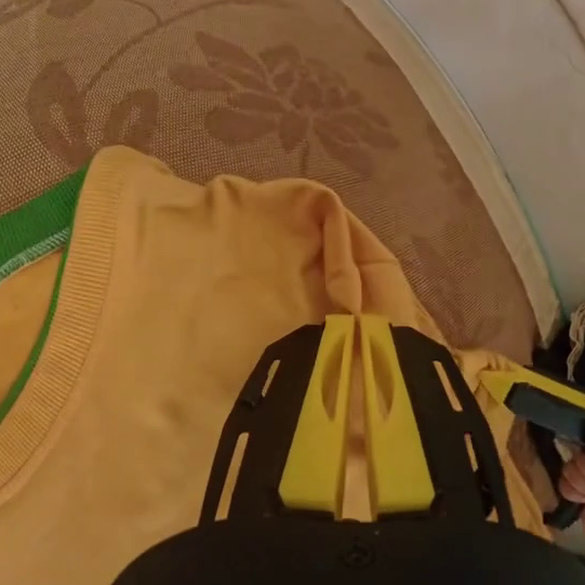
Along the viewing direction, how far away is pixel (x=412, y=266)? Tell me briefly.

The depth is 333 mm.

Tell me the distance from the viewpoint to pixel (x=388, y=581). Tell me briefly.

Somewhere near 36 mm.

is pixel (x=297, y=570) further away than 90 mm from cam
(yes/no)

No

